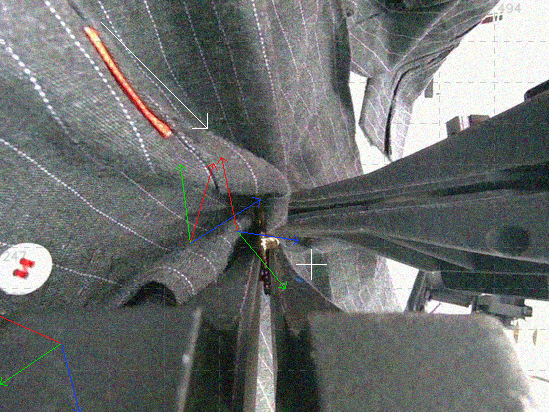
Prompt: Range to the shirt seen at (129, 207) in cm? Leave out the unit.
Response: 9.5

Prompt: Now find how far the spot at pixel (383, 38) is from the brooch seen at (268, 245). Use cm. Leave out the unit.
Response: 18.7

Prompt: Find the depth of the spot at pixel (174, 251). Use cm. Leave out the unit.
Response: 10.7

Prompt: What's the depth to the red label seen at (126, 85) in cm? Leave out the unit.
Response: 7.0

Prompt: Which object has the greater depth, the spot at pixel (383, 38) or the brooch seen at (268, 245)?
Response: spot at pixel (383, 38)

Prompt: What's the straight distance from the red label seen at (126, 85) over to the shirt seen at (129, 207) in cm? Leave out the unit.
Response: 3.7

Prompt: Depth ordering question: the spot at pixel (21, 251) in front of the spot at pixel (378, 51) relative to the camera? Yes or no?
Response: yes

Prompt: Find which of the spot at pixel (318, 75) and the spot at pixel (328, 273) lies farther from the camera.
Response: spot at pixel (328, 273)

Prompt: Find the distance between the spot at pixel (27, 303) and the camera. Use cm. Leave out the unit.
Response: 7.6

